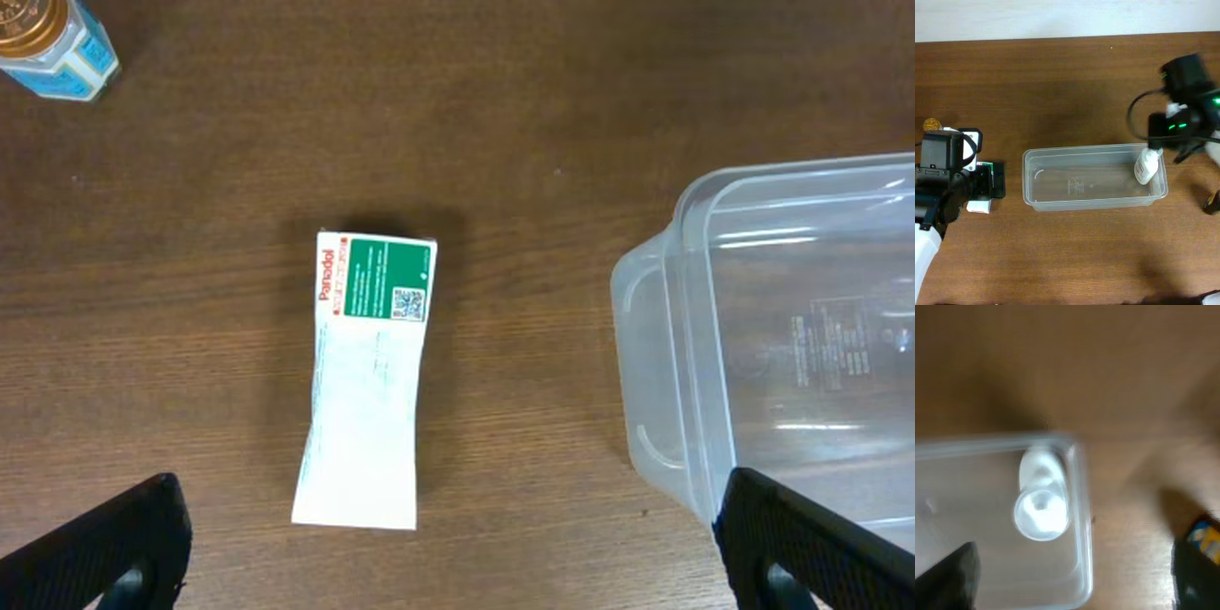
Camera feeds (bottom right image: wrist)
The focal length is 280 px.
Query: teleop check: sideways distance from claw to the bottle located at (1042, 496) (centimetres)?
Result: Left: 1.3 centimetres
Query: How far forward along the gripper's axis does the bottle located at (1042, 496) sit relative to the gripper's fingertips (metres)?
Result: About 0.060 metres
